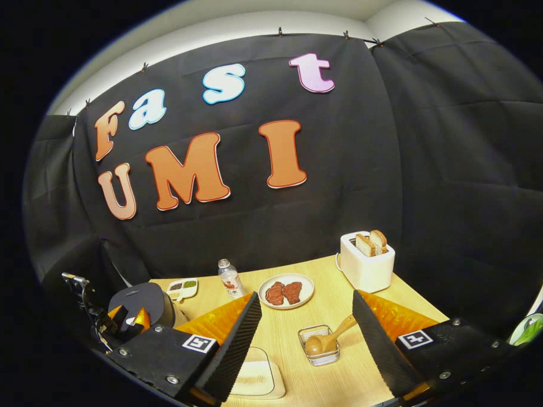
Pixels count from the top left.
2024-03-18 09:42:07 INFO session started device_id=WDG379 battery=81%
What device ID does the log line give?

WDG379

Which is nearer to us in this shot, the point at [161, 158] or the point at [151, 273]?

the point at [161, 158]

Need the farther of the small bottle seen at [230, 279] and the point at [366, 217] from the camera.

the point at [366, 217]

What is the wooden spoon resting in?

a small square container

depth from camera for the point at [430, 93]

42.5 cm

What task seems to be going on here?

A two-jawed gripper seems to be getting ready to handle food or kitchen items on a table.

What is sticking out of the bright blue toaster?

The toaster is white, not bright blue, and slices of bread are sticking out of it.

